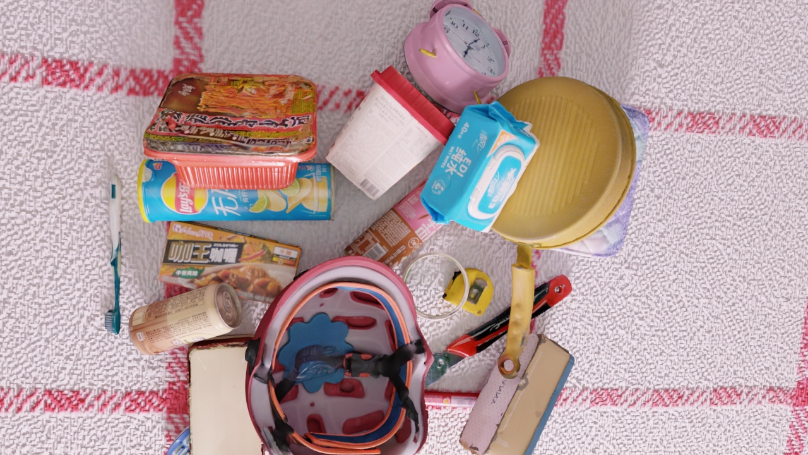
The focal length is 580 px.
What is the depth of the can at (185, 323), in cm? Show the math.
Edges: (130, 335), (240, 302)
Physical size parallel to the image plane ~ 13.3 cm
Size in the image = sqrt((240 - 130)**2 + (335 - 302)**2) = 115 px
Distance from the camera = focal length * physical size / size in the image = 580 * 13.3 / 115 = 67.1 cm
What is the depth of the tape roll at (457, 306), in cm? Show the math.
Edges: (436, 252), (436, 320)
Physical size parallel to the image plane ~ 8.6 cm
Size in the image = 320 - 252 = 68 px
Distance from the camera = focal length * physical size / size in the image = 580 * 8.6 / 68 = 73.4 cm
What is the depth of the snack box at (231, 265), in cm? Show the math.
Edges: (164, 247), (297, 273)
Physical size parallel to the image plane ~ 16.2 cm
Size in the image = sqrt((297 - 164)**2 + (273 - 247)**2) = 136 px
Distance from the camera = focal length * physical size / size in the image = 580 * 16.2 / 136 = 69.1 cm
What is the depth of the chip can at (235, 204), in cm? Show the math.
Edges: (136, 191), (333, 191)
Physical size parallel to the image plane ~ 22.6 cm
Size in the image = 333 - 136 = 197 px
Distance from the camera = focal length * physical size / size in the image = 580 * 22.6 / 197 = 66.5 cm
